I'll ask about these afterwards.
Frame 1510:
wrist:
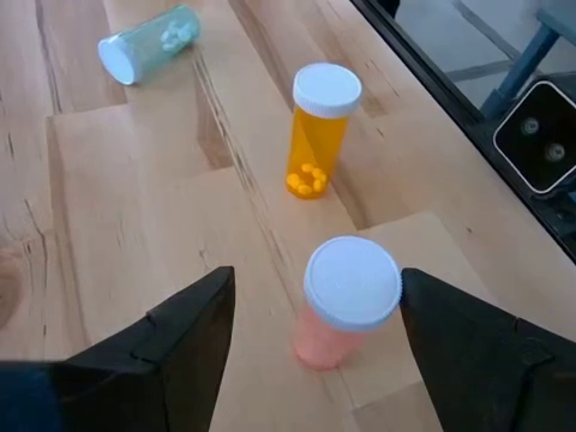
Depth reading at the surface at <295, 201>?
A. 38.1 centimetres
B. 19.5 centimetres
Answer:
B.
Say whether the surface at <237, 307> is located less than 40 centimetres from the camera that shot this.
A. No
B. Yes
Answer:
B.
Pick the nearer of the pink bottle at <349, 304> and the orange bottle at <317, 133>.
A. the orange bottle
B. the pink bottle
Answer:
B.
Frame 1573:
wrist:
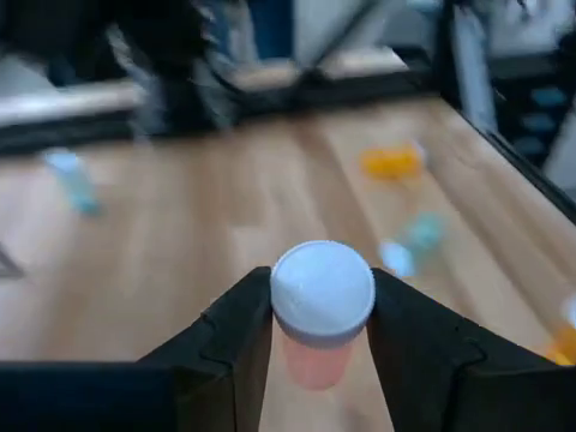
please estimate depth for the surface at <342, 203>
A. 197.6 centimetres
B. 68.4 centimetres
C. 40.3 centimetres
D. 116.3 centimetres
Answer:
C.
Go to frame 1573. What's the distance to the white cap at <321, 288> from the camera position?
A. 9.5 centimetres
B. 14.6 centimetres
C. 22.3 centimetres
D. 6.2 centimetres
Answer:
A.
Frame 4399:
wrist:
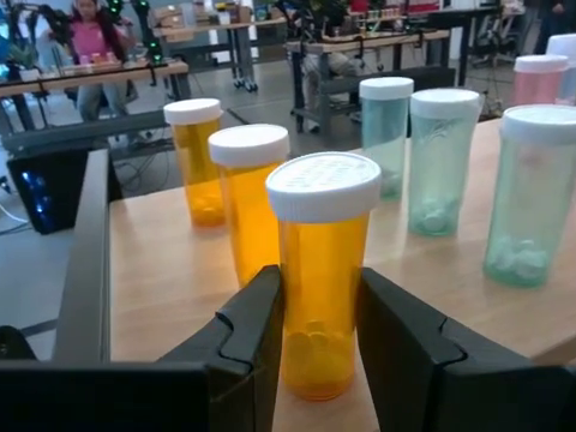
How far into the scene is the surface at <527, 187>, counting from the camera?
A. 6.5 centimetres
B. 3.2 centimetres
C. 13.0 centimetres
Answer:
C.
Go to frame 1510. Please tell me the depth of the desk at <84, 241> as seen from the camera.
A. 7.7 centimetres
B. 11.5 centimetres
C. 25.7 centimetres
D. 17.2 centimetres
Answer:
D.
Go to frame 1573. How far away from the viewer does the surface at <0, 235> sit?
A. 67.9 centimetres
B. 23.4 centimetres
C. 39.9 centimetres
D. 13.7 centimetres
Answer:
C.
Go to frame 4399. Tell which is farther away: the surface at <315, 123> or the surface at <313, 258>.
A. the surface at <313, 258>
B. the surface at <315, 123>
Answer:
B.
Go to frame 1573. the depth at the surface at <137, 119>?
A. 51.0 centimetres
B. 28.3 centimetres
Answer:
A.
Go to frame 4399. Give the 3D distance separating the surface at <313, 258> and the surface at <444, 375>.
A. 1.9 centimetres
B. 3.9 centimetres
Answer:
B.
